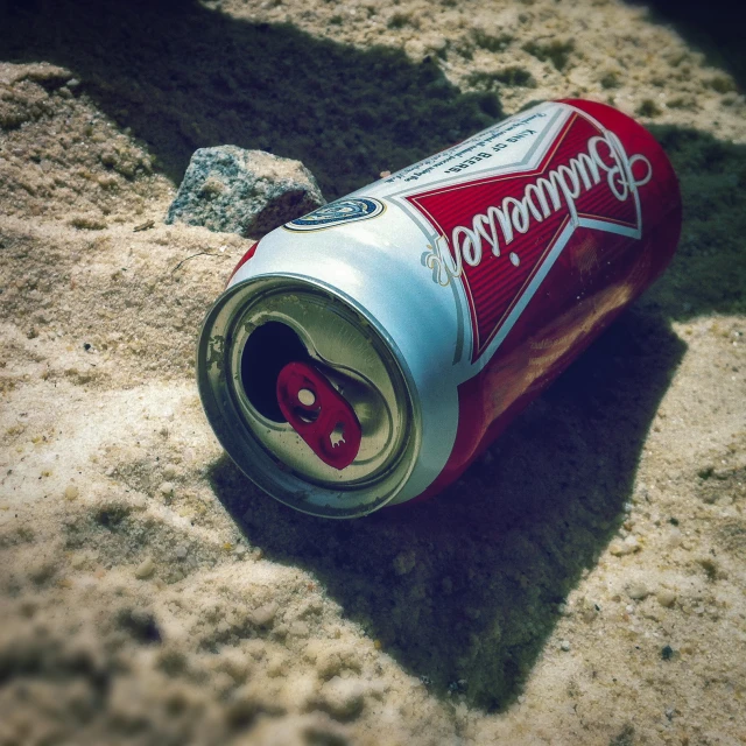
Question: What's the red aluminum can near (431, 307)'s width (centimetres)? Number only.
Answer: 6.1

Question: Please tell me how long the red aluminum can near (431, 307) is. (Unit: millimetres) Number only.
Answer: 118

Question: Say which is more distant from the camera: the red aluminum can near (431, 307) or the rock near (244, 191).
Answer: rock

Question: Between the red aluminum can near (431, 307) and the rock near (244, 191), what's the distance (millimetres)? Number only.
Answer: 90

